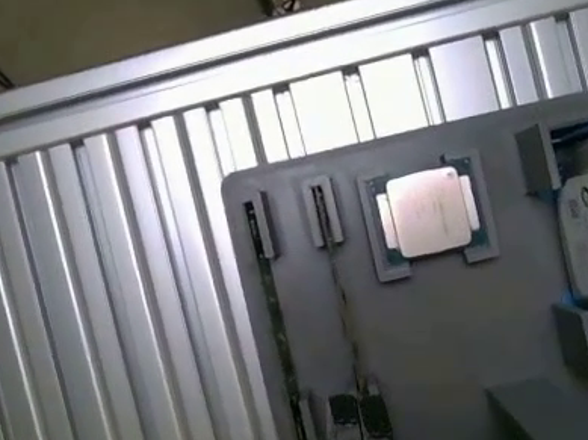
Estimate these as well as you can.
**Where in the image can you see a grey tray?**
(x=460, y=356)

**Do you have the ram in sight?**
Yes

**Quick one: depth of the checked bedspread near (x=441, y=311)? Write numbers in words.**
Can't see any checked bedspread

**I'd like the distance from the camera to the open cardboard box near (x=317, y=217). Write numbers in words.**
No open cardboard box visible

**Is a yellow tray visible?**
No

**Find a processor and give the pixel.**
(x=427, y=212)

